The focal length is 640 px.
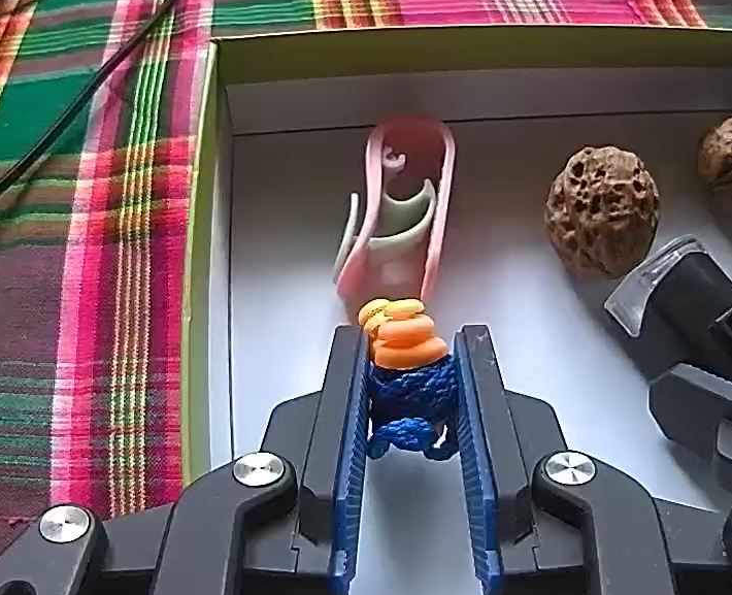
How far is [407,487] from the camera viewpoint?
0.13m

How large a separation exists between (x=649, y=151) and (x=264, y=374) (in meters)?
0.13

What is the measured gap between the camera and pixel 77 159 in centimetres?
17.0

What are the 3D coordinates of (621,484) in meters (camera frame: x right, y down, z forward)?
(0.033, 0.026, 0.078)

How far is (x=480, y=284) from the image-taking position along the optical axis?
0.15 metres

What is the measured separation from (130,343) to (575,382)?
4.08 inches

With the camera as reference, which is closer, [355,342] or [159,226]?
[355,342]

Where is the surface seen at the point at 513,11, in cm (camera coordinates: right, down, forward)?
(5.3, -10.2, 20.9)

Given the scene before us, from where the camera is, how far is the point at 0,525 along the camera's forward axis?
120 millimetres

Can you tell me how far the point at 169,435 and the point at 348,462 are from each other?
0.06 meters

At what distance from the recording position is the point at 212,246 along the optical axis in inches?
5.38

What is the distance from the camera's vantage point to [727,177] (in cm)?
14.9

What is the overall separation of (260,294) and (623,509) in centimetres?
9.9

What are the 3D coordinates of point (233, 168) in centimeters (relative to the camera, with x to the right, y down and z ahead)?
(-3.6, -3.4, 16.6)

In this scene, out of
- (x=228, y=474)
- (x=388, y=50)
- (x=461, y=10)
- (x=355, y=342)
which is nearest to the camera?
(x=228, y=474)

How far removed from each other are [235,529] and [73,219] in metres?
0.12

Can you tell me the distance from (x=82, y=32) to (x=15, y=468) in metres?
0.15

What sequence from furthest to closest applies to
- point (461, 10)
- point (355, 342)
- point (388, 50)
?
1. point (461, 10)
2. point (388, 50)
3. point (355, 342)

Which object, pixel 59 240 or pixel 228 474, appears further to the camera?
pixel 59 240

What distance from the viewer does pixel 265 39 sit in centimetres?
14.6

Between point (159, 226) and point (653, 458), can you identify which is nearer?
point (653, 458)

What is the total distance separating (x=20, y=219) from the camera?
15.9 centimetres

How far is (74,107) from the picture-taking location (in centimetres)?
17.6
